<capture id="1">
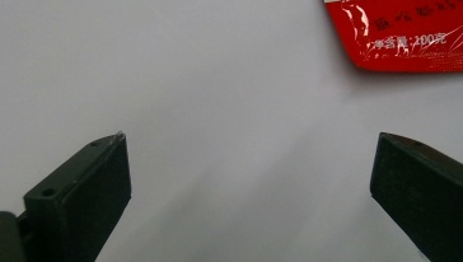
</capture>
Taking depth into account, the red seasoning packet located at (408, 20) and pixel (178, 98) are 5.3 inches apart.
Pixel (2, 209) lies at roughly 5.2 inches from the camera.
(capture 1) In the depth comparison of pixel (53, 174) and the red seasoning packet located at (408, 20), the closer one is pixel (53, 174).
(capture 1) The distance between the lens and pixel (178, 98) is 6.2 inches.
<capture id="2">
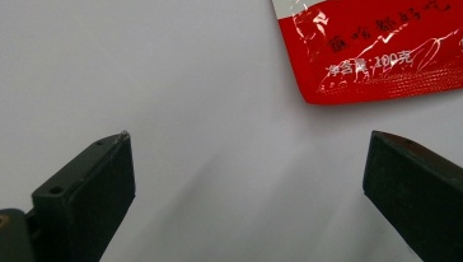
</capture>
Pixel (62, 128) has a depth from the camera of 6.0 inches.
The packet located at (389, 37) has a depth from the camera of 5.1 inches.
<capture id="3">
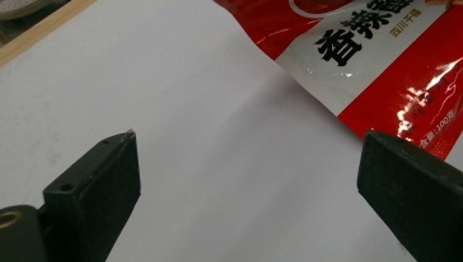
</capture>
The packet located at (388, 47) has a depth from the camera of 7.3 inches.
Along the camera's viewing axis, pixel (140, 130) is 9.2 inches out.
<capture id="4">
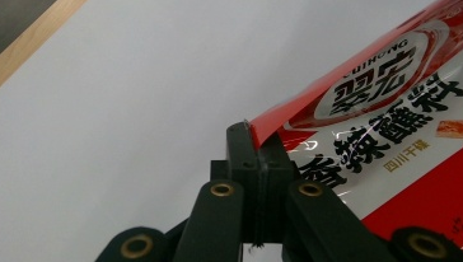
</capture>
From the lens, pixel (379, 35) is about 8.7 inches away.
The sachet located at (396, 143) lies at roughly 6.7 inches from the camera.
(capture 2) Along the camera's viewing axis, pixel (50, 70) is 6.9 inches out.
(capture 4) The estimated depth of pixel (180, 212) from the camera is 7.2 inches.
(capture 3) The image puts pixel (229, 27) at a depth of 11.0 inches.
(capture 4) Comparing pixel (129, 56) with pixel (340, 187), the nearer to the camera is pixel (340, 187).
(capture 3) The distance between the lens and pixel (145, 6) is 12.9 inches.
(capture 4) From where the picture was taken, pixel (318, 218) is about 2.5 inches away.
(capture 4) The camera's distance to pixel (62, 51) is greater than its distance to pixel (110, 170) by 3.1 inches.
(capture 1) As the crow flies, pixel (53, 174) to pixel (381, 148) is 3.8 inches.
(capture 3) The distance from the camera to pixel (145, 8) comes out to 12.8 inches.
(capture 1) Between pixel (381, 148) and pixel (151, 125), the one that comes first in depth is pixel (381, 148).
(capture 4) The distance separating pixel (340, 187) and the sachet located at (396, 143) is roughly 1.7 inches.
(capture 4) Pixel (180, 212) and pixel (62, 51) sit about 8.9 inches from each other.
